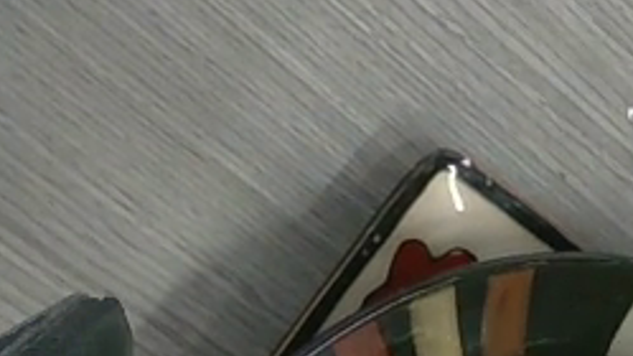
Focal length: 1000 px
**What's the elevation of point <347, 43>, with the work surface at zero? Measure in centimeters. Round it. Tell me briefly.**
It's 0 centimetres up.

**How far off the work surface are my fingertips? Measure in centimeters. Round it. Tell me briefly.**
The drop is 11 centimetres.

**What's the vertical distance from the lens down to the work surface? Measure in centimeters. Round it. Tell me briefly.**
It's 25 centimetres up.

